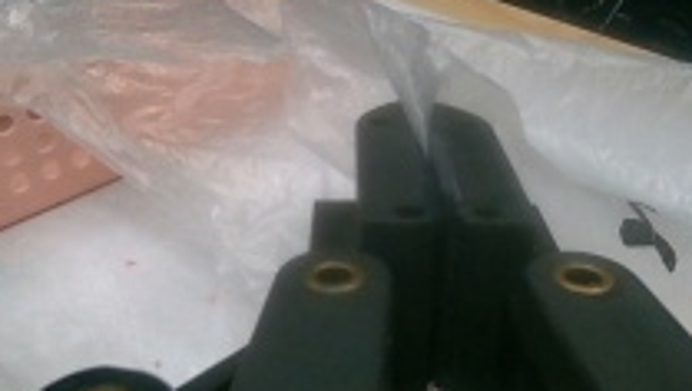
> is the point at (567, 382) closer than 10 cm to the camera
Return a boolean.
true
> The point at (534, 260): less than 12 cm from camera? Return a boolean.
true
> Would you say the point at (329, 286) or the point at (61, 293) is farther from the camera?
point at (61, 293)
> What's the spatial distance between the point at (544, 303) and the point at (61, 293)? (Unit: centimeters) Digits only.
26.8
